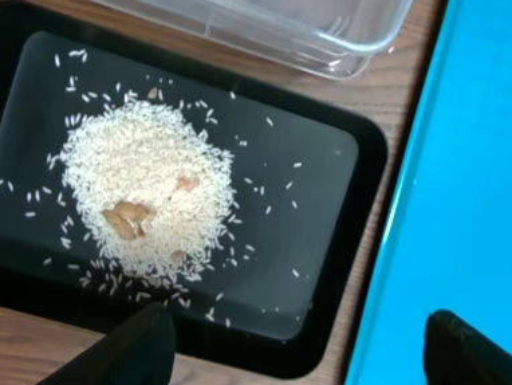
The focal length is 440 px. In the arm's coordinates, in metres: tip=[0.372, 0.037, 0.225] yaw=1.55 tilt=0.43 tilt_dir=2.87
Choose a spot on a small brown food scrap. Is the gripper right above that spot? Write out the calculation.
Small brown food scrap: pixel (126, 216)
Going straight down, the gripper lands at: (263, 207)
Error right in the image ≈ -0.097 m
Error up in the image ≈ -0.007 m
Image right, in the arm's axes = (cos(yaw), sin(yaw)) = (cos(1.55), sin(1.55)) = (0.021, 1.000)
Image up, in the arm's axes = (-sin(yaw), cos(yaw)) = (-1.000, 0.021)
Move = error right · image right + error up · image up = -0.097 · (0.021, 1.000) + (-0.007) · (-1.000, 0.021) = (0.005, -0.097) m
New position = tip + move = (0.372, 0.037) + (0.005, -0.097) = (0.377, -0.060) m
Distance to move = √(0.005² + (-0.097)²) = 0.097 m
Lined up (within 0.02 m)? 0.097 ≥ 0.02, so no
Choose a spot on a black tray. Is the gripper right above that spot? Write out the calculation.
Black tray: pixel (12, 103)
Going straight down, the gripper lands at: (263, 207)
Error right in the image ≈ -0.173 m
Error up in the image ≈ 0.070 m
Image right, in the arm's axes = (cos(yaw), sin(yaw)) = (cos(1.55), sin(1.55)) = (0.021, 1.000)
Image up, in the arm's axes = (-sin(yaw), cos(yaw)) = (-1.000, 0.021)
Move = error right · image right + error up · image up = -0.173 · (0.021, 1.000) + 0.070 · (-1.000, 0.021) = (-0.074, -0.172) m
New position = tip + move = (0.372, 0.037) + (-0.074, -0.172) = (0.298, -0.135) m
Distance to move = √((-0.074)² + (-0.172)²) = 0.187 m
Lined up (within 0.02 m)? 0.187 ≥ 0.02, so no
